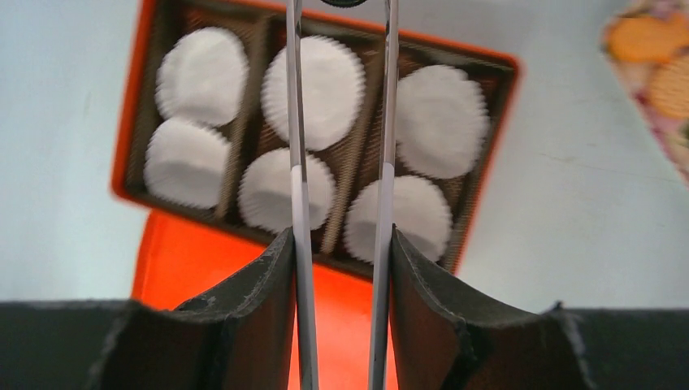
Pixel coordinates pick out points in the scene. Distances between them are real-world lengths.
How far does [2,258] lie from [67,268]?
3.66 inches

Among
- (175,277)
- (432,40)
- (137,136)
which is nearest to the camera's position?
(432,40)

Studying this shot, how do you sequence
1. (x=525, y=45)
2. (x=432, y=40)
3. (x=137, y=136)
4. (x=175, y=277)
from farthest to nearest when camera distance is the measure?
(x=175, y=277) → (x=137, y=136) → (x=525, y=45) → (x=432, y=40)

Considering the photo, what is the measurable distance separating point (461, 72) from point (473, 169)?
0.263ft

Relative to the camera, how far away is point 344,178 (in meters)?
0.291

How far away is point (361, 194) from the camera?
0.310 meters

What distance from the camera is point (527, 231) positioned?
313mm

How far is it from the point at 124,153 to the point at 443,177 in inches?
11.44

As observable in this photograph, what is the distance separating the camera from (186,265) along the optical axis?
379 mm

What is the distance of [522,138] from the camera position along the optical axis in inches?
12.03

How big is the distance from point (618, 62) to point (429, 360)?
1.043 ft

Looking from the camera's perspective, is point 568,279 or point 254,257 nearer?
point 568,279

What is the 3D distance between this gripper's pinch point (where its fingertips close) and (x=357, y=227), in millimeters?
176

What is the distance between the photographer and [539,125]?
0.990 feet

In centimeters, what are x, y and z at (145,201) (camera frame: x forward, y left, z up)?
(32.9, 19.2, -0.6)

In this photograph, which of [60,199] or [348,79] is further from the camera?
[60,199]

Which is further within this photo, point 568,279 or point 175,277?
point 175,277

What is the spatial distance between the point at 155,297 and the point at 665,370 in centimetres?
44.7

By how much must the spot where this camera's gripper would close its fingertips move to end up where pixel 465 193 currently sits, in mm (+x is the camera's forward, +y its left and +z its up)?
(144, -101, 18)

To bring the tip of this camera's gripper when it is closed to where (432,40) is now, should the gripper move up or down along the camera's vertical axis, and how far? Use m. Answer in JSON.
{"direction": "up", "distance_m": 0.134}

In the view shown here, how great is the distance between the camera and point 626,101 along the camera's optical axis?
0.942 feet

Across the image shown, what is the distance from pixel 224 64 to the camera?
0.340 meters

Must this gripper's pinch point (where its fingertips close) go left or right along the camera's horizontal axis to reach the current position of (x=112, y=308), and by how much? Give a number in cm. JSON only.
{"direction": "left", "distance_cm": 2.2}

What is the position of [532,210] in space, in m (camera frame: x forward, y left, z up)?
(0.310, -0.165, -0.013)

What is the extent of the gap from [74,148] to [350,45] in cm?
33.4

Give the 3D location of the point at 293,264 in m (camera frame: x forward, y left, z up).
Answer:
(0.114, 0.018, -0.023)

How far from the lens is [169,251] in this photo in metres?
0.382
